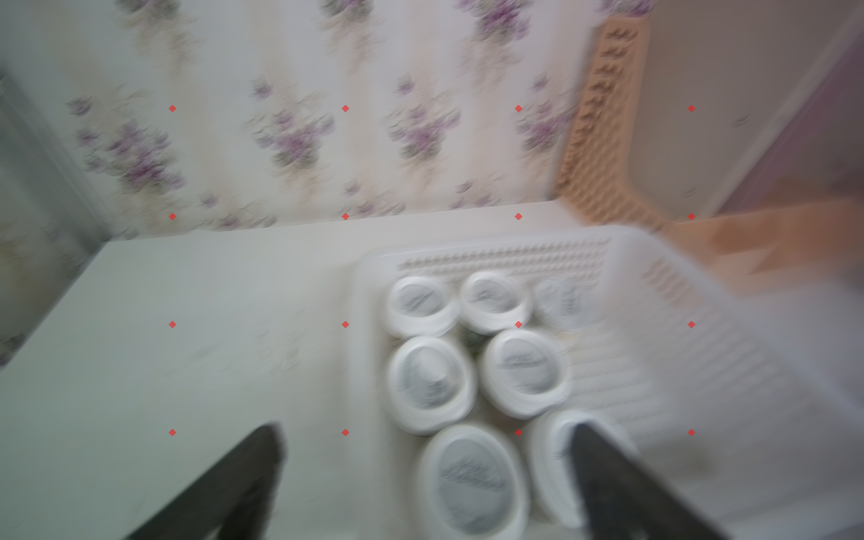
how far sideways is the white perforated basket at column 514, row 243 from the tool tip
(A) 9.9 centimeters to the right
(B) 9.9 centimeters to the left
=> (A) 9.9 centimeters to the right
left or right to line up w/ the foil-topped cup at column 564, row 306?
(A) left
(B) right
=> (B) right
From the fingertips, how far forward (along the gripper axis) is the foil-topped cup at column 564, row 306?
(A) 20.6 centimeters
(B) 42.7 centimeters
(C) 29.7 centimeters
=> (A) 20.6 centimeters
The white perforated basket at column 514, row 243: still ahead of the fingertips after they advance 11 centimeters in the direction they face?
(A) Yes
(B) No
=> (A) Yes
